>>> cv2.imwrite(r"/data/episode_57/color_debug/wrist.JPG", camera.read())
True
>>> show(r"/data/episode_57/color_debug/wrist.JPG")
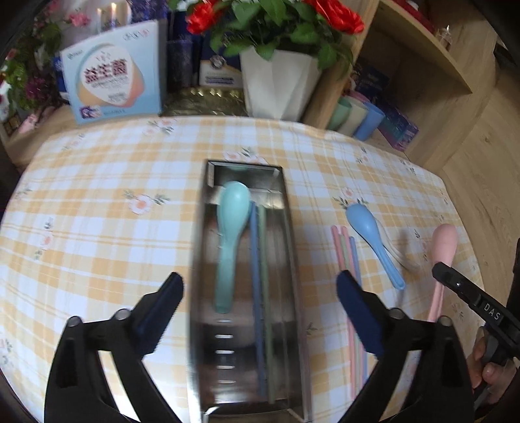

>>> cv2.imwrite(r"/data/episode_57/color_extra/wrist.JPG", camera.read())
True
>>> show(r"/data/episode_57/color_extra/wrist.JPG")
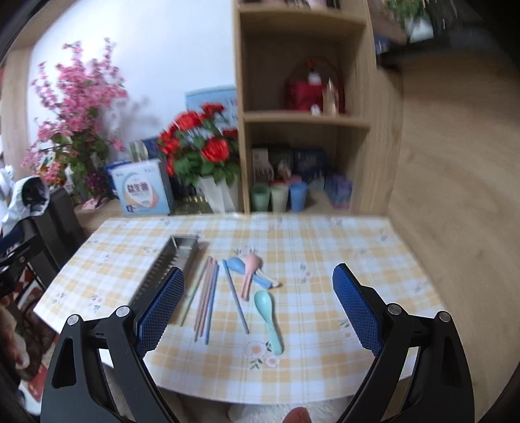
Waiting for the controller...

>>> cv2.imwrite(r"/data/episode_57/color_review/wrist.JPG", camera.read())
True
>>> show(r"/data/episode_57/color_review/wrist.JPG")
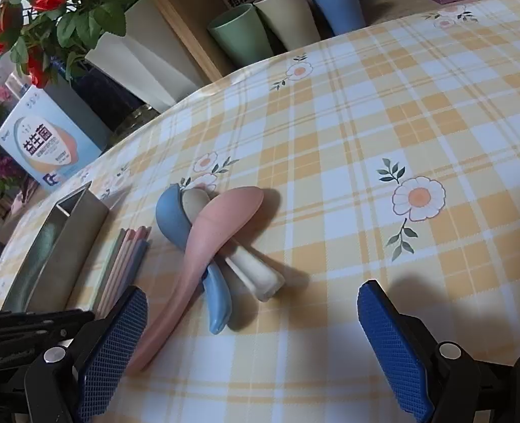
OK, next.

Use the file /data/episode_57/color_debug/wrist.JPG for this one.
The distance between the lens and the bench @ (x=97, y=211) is 20.2 centimetres.
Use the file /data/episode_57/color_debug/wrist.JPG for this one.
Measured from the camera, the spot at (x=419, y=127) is 45.7 centimetres away.
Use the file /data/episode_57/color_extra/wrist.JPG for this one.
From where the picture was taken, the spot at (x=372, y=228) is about 62.5 centimetres away.
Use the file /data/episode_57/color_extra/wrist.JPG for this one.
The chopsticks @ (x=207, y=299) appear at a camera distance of 41.7 centimetres.
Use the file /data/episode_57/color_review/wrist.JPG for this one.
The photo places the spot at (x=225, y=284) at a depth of 16.7 centimetres.
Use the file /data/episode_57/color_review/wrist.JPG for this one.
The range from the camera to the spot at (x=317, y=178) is 20.0 centimetres.
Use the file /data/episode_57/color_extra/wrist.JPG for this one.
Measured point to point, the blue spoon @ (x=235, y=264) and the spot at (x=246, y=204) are 24.9 centimetres apart.
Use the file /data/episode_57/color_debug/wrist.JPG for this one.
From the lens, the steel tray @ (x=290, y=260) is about 18.0 centimetres away.
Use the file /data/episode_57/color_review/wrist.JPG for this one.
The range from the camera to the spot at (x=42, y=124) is 55.1 centimetres.
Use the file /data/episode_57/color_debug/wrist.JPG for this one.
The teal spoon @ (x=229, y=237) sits 20.4 centimetres from the camera.
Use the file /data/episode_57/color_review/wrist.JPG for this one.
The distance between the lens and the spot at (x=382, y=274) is 13.6 centimetres.
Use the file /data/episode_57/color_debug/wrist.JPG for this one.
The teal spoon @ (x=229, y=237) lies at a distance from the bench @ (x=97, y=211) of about 18.5 centimetres.
